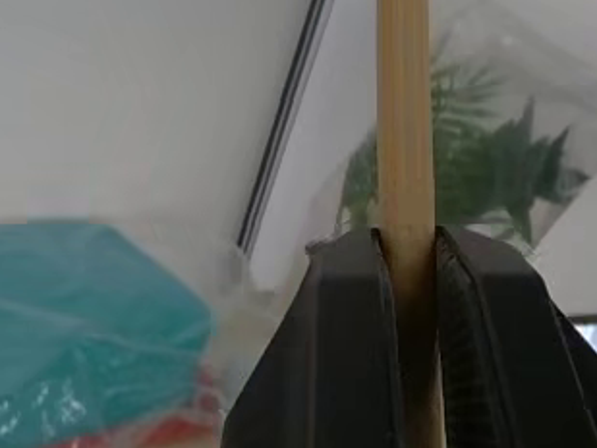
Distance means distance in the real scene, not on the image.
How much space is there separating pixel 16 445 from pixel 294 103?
55.5cm

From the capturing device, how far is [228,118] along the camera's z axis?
34.25 inches

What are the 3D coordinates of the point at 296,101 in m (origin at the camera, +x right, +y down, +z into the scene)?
(-0.001, -0.144, 0.891)

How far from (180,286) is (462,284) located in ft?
1.626

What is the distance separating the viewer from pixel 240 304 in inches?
23.27

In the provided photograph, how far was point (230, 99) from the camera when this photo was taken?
0.857 metres

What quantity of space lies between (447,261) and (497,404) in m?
0.025

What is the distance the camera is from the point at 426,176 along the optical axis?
99 mm

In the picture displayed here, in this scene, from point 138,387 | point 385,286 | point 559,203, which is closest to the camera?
point 385,286

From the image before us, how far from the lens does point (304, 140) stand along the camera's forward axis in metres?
0.929

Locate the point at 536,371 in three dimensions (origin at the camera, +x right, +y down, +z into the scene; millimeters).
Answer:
(21, 13, 66)

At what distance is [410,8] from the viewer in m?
0.104

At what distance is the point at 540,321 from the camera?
0.071 metres

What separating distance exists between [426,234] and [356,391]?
0.121 feet

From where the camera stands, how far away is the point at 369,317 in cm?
7.2

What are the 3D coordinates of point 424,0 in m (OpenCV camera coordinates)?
(0.018, -0.031, 0.105)

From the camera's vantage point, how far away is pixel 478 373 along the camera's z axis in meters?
0.068

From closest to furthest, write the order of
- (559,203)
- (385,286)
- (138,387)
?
(385,286)
(138,387)
(559,203)

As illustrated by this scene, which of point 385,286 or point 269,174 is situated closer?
point 385,286

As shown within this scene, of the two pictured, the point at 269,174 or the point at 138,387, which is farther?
the point at 269,174

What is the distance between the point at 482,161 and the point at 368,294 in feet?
2.020

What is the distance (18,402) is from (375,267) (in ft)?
1.248
